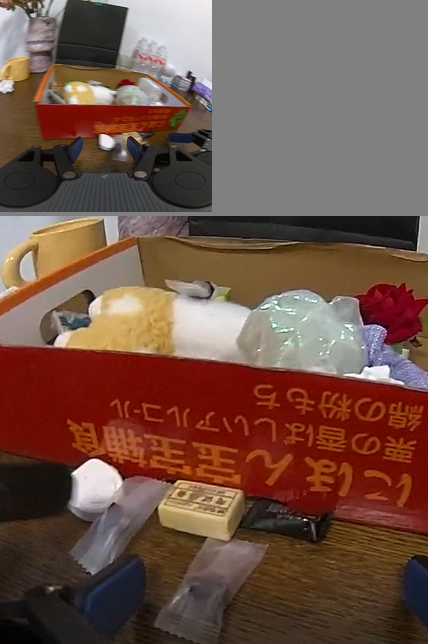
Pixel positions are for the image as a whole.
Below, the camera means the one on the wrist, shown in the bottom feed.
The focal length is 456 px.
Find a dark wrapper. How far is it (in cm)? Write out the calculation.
Position in the image: (289, 520)
Edges: (245, 512), (329, 528)
Size in pixels = √((329 − 245)² + (528 − 512)²) = 86 px
Physical size ≈ 3.6 cm
Distance = focal length × physical size ÷ size in pixels = 456 × 3.6 ÷ 86 = 19.1 cm
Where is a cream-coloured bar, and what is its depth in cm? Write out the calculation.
Position in the image: (202, 517)
Edges: (161, 500), (242, 518)
Size in pixels = √((242 − 161)² + (518 − 500)²) = 83 px
Physical size ≈ 3.4 cm
Distance = focal length × physical size ÷ size in pixels = 456 × 3.4 ÷ 83 = 18.7 cm
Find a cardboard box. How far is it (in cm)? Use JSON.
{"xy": [338, 465], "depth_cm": 17.0}
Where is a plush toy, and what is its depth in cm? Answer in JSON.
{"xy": [149, 322], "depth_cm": 24.2}
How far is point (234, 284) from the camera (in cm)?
36.4
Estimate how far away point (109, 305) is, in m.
0.245
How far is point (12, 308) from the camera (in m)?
0.235
